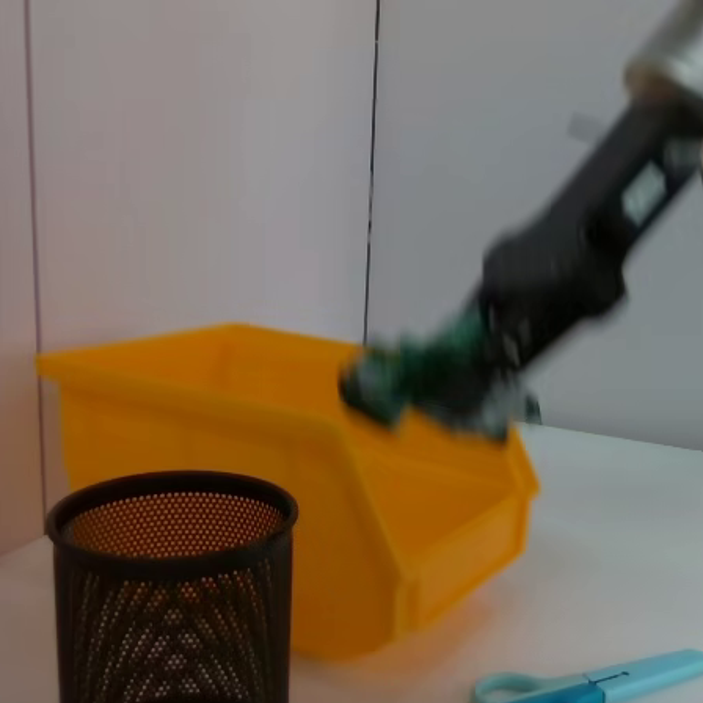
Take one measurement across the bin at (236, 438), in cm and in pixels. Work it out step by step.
Physical size ≈ 24.1 cm
Opposite edges: (45, 353), (484, 581)
Size in pixels = √((484 − 45)² + (581 − 353)²) = 495 px
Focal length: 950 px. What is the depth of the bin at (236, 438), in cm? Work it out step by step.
Distance = focal length × physical size / size in pixels = 950 × 24.1 / 495 = 46.3 cm
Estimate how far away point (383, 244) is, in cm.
89.2
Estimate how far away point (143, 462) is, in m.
0.459
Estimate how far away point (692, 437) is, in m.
0.833
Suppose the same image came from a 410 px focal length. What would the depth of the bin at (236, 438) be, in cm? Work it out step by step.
Distance = focal length × physical size / size in pixels = 410 × 24.1 / 495 = 20.0 cm
